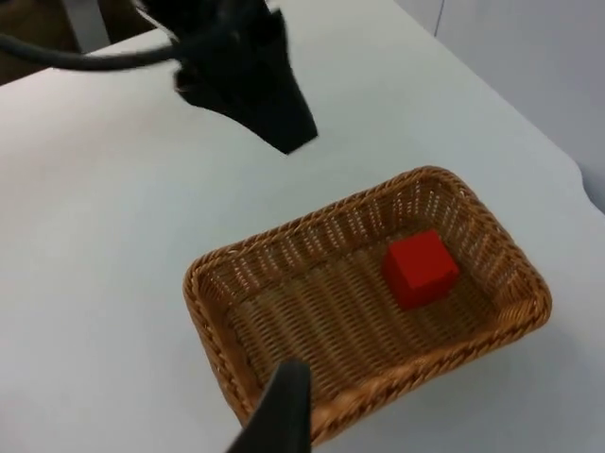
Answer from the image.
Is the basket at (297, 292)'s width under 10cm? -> no
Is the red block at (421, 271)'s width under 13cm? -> yes
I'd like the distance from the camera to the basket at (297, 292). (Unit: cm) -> 56.6cm
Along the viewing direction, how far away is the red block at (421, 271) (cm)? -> 51.9cm
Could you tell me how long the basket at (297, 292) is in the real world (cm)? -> 29.7cm
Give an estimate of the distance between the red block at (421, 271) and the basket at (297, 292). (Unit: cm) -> 12.3cm
